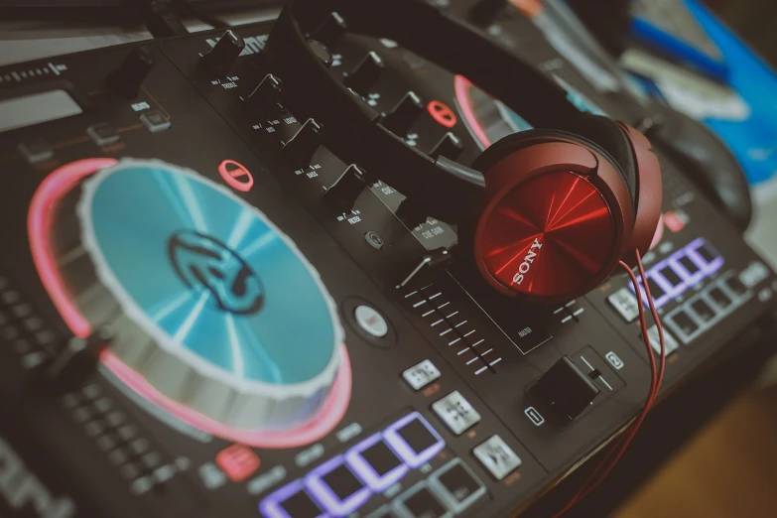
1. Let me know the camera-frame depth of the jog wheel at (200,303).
40.6 cm
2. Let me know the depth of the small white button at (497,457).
45.2 cm
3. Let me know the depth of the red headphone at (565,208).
49.4 cm
